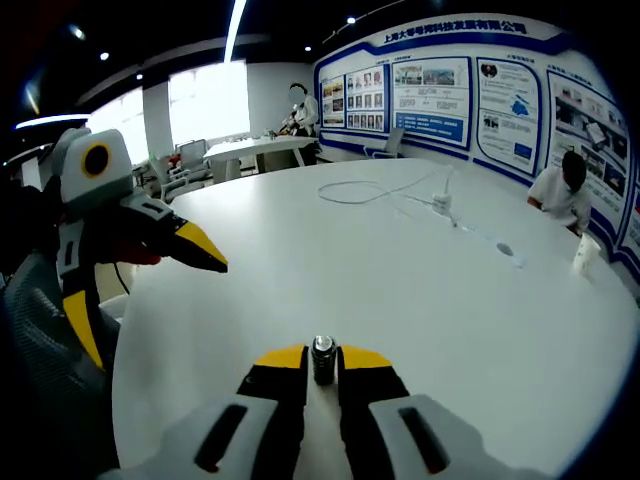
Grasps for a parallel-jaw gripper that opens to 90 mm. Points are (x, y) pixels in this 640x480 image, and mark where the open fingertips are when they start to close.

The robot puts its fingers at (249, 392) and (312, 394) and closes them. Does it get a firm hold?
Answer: No

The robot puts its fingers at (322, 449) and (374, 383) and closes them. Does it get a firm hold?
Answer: No

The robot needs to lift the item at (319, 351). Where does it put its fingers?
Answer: [[300, 364], [347, 365]]

